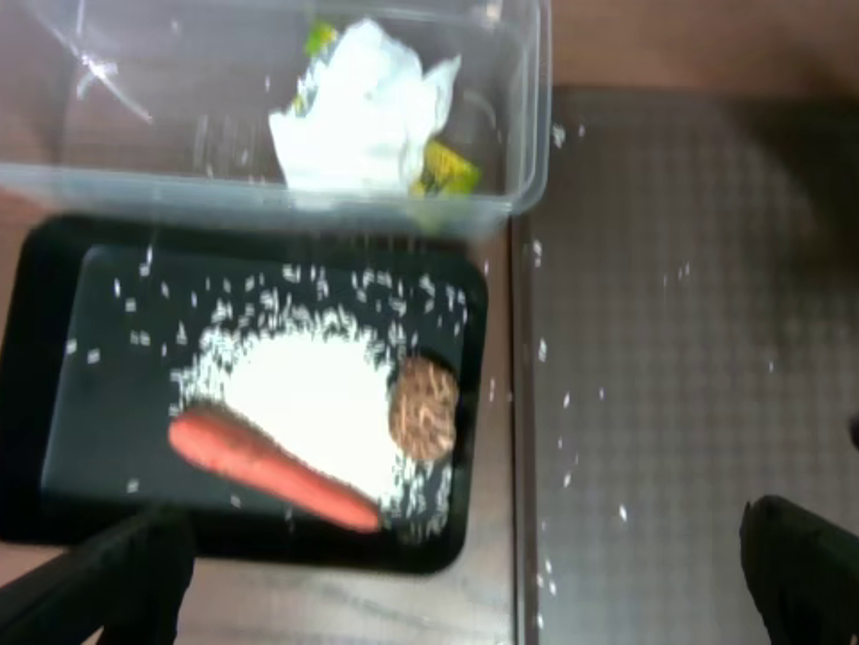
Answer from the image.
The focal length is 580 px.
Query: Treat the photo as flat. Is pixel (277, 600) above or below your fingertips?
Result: below
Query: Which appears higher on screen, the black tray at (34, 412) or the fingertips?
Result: the black tray at (34, 412)
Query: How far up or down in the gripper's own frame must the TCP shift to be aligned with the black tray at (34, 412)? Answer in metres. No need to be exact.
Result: 0.13 m down
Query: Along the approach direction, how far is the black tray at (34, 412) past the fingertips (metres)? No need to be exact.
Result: approximately 0.22 m
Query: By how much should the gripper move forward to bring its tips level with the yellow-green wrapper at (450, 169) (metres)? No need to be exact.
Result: approximately 0.32 m
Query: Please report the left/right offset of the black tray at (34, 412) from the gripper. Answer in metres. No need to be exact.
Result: 0.26 m left
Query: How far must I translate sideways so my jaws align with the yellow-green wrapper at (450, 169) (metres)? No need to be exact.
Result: 0.01 m left
